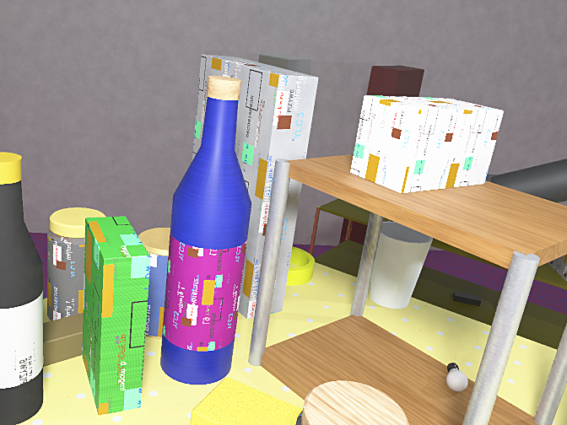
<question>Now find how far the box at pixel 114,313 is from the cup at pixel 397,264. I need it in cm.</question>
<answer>about 41 centimetres</answer>
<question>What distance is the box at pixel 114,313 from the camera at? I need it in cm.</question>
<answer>about 48 centimetres</answer>
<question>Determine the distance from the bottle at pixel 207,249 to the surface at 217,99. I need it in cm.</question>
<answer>about 14 centimetres</answer>
